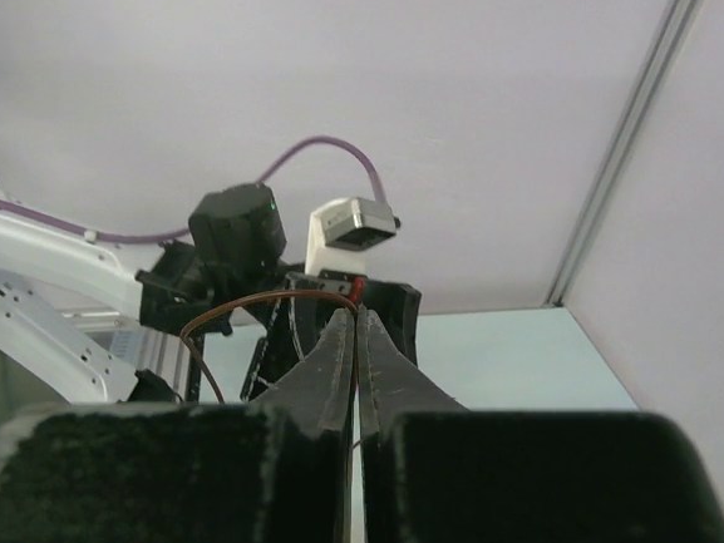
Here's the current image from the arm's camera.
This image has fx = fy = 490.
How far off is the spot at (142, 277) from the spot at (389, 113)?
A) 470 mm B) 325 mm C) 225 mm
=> A
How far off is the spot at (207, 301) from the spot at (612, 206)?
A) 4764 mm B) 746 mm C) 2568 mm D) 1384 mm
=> B
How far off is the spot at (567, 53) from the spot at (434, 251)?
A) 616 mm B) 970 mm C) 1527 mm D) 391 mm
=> D
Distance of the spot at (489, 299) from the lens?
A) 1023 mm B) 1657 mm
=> A
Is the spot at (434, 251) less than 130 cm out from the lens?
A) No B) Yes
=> B
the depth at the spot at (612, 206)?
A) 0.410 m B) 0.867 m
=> B
